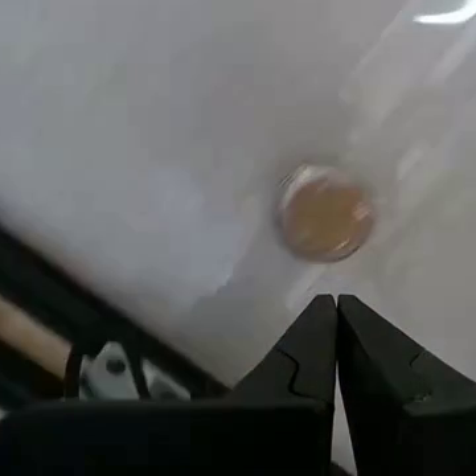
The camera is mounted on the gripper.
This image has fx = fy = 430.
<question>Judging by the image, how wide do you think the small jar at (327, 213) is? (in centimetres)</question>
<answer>5.0 centimetres.</answer>
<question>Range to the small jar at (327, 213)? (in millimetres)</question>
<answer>217 millimetres.</answer>
